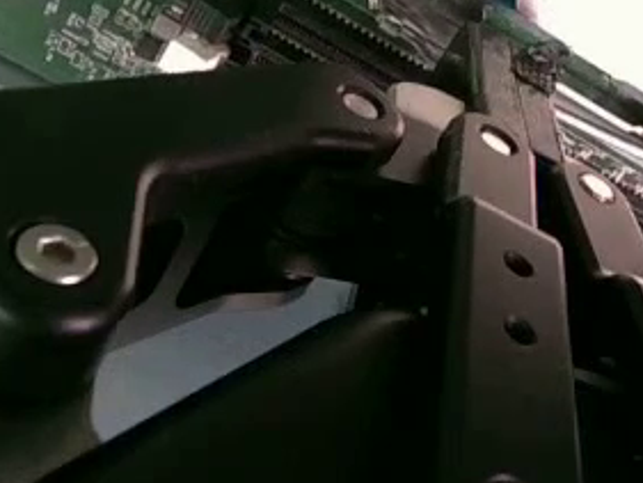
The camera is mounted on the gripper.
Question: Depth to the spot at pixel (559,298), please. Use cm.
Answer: 9.0

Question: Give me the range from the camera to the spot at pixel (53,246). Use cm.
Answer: 7.5

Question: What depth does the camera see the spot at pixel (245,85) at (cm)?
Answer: 10.3

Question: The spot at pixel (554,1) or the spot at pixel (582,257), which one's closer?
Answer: spot at pixel (582,257)

